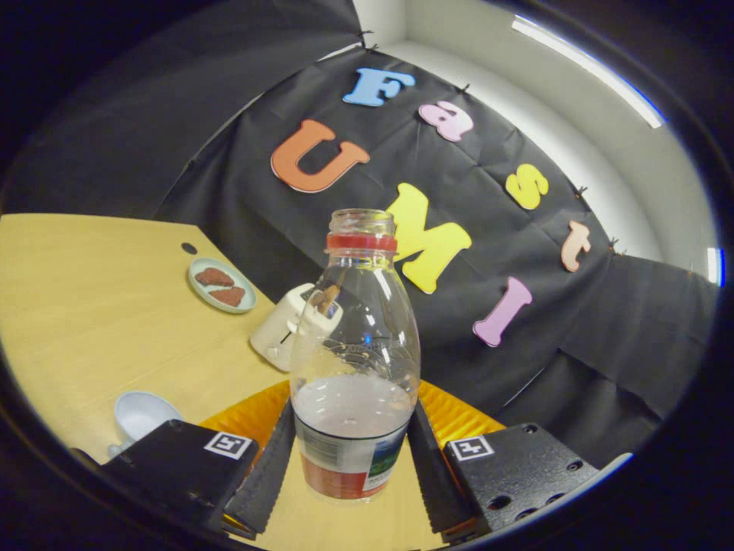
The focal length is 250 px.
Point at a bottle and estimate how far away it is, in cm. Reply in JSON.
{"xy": [355, 362], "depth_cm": 9.1}
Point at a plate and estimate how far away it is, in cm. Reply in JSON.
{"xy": [202, 262], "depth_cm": 57.4}
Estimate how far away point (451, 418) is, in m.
0.088
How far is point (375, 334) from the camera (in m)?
0.093
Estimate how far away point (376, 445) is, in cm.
8.7
